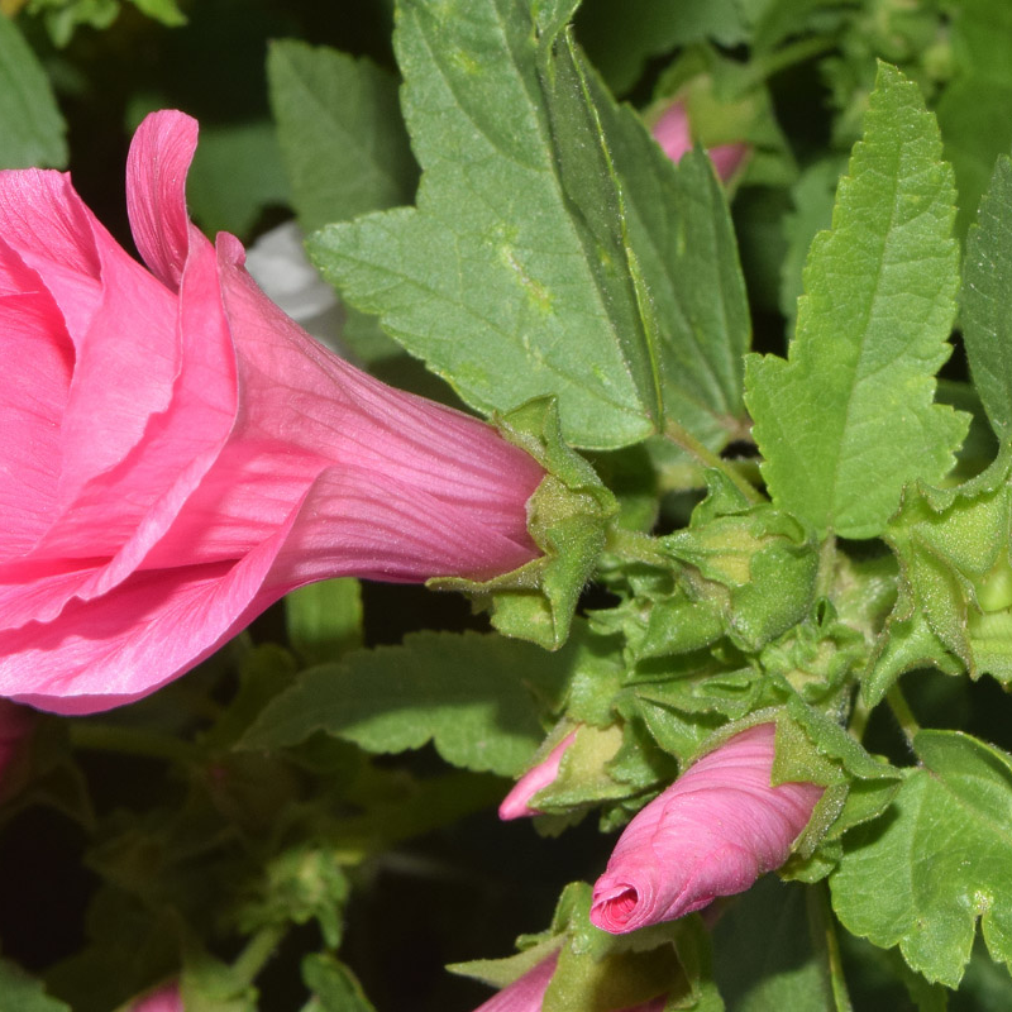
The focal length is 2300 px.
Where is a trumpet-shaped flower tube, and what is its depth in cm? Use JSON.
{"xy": [138, 445], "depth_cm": 16.5}
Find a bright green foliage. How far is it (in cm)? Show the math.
Location: (869, 333)
Edges: (833, 528), (915, 86)
Size in the image = √((915 - 833)² + (528 - 86)²) = 450 px
Physical size ≈ 3.9 cm
Distance = focal length × physical size / size in the image = 2300 × 3.9 / 450 = 19.9 cm
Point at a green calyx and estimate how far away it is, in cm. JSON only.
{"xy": [988, 573], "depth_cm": 18.5}
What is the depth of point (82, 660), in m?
0.173
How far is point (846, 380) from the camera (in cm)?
20.0
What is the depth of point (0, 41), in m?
0.280
